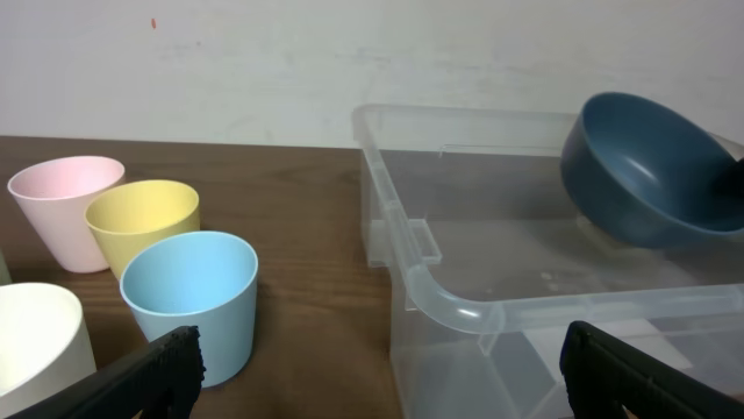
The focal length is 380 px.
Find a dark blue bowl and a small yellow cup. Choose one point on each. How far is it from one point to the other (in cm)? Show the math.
Dark blue bowl: pixel (644, 163), depth ≈ 37.2 cm
Small yellow cup: pixel (143, 211), depth ≈ 31.3 cm
Offset in the image plane ≈ 46.4 cm
Depth offset = 37.2 - 31.3 = 5.9 cm
Distance = √(offset in the image plane² + depth offset²) = √(46.4² + 5.9²) = 46.8 cm
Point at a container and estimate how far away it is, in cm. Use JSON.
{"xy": [505, 267], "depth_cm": 39.2}
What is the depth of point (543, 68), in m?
0.572
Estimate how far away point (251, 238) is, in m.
0.397
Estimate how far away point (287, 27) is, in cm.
50.9
